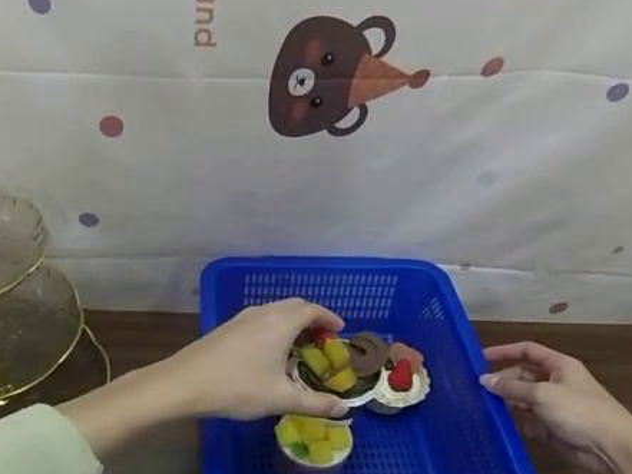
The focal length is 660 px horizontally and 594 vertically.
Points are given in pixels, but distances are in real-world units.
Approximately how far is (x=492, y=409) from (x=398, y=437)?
11.3 cm

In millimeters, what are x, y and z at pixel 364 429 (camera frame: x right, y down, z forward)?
(49, 218, 680)

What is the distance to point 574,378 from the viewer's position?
58.3cm

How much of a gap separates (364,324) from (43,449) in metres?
0.472

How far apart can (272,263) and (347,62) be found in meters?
0.269

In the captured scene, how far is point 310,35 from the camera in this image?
50.3 centimetres

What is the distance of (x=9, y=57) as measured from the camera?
472 millimetres

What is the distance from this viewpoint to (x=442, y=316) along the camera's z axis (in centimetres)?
71.3

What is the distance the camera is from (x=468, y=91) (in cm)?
58.3

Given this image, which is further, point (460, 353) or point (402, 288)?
point (402, 288)

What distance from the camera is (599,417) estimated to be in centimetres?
54.9

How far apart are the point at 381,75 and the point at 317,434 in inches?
13.41

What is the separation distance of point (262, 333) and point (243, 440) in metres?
0.240

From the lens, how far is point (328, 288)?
76.0 centimetres

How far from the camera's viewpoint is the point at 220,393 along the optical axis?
0.417m

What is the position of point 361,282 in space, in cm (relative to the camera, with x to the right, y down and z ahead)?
(5.0, 5.7, 76.2)

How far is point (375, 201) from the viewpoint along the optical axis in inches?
26.23

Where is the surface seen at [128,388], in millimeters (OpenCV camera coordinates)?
(-119, 107, 405)

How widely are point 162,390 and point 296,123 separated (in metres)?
0.276
